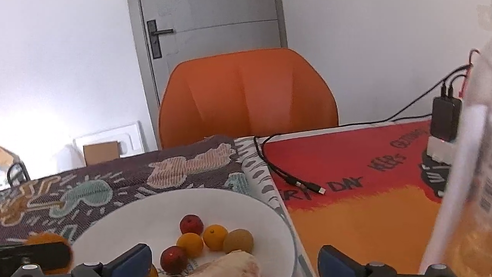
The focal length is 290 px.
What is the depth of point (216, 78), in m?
0.754
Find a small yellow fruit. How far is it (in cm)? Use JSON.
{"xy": [191, 243], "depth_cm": 25.0}
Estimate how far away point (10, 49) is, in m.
1.296
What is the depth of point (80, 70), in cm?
146.7
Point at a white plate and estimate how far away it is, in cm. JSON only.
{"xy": [150, 220], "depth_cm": 29.2}
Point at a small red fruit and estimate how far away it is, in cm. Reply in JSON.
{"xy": [174, 260], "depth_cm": 23.2}
